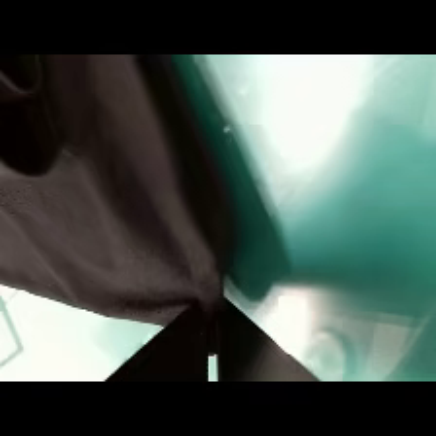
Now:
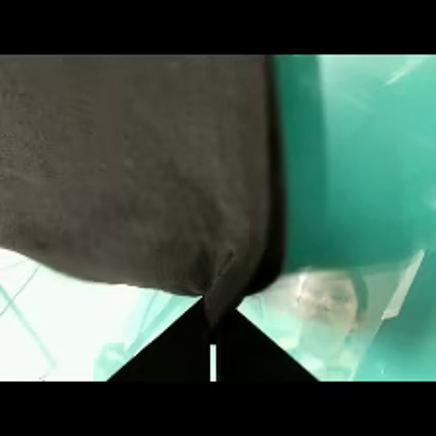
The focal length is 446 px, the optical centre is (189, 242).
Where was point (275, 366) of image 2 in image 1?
on the gripper
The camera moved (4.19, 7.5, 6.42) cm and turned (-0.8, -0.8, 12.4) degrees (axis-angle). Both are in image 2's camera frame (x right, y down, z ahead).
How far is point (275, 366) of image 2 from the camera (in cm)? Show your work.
Match in image 1: it moves with the camera, so can't triangulate
Estimated depth ≈ 11.1 cm
